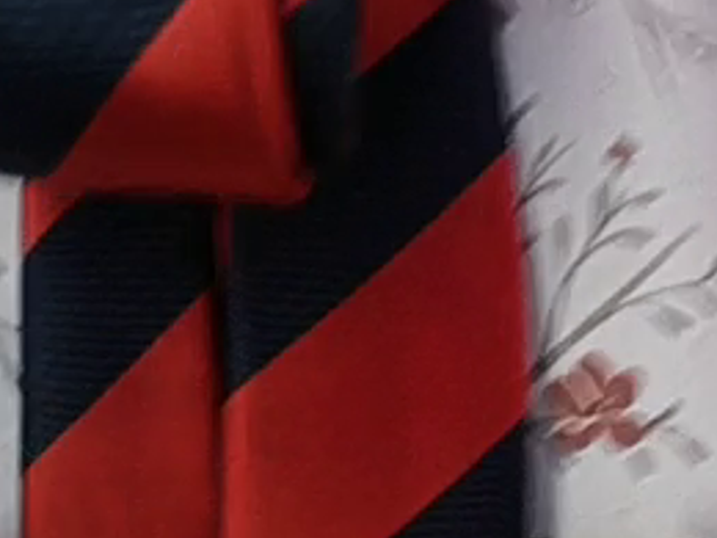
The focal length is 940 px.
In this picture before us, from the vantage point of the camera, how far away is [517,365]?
0.11 meters

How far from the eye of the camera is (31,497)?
0.344 ft

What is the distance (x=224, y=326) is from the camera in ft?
0.35

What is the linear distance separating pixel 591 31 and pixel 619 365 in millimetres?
44

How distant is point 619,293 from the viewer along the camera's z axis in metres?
0.12

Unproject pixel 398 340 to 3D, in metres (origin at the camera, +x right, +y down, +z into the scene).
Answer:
(0.005, 0.008, 0.106)

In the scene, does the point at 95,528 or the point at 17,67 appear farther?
the point at 95,528

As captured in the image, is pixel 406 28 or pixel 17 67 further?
pixel 406 28

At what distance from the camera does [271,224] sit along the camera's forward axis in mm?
108

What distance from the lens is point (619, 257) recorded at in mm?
116

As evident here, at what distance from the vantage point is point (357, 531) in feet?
0.33

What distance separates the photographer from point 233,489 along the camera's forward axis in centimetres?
10.3

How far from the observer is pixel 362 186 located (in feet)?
0.36

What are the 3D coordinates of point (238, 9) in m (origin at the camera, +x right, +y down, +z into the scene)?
(-0.009, -0.019, 0.069)

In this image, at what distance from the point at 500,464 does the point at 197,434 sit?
0.113 ft

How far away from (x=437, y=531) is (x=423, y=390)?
0.63 inches

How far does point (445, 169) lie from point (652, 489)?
0.05 metres

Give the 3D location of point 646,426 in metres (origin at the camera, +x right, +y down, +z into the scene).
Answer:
(0.036, 0.020, 0.113)

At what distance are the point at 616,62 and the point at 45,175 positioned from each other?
7.6 centimetres
